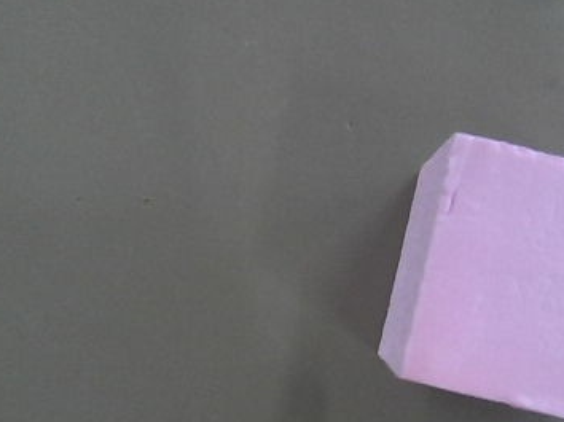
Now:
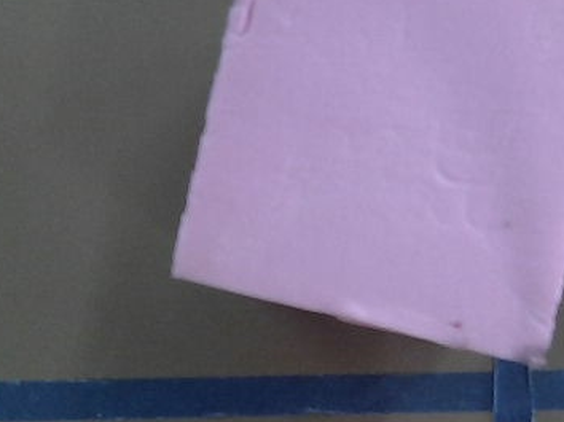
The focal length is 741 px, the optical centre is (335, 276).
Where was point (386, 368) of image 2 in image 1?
out of view
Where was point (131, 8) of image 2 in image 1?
[314, 162]
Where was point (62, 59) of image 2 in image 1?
[263, 200]
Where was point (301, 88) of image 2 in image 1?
[486, 250]
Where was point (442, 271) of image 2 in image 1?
out of view
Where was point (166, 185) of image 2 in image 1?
[339, 293]
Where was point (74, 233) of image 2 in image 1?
[270, 330]
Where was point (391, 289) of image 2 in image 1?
[547, 385]
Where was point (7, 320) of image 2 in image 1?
[219, 397]
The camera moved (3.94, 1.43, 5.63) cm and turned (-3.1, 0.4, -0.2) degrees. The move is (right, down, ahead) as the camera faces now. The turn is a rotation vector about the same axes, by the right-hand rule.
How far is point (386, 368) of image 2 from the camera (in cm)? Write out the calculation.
Match in image 1: out of view, so can't triangulate
Estimated depth ≈ 17.8 cm
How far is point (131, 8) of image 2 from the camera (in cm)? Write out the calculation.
Match in image 1: (314, 162)
Lens distortion: small
Corrected for the turn = (314, 162) rotated by (3.1, -0.4, 0.2) degrees = (309, 120)
Disparity in x = 309 - 131 = 178 px
Pixels from centre = 309 - 335 = -26 px
Depth = (focal length · move right - pixels from centre · move ahead) / disparity = (741 · 3.94 - (-26) · 5.63) / 178 = (2919.54 - (-146.38)) / 178 = 3065.92 / 178 = 17.2 cm
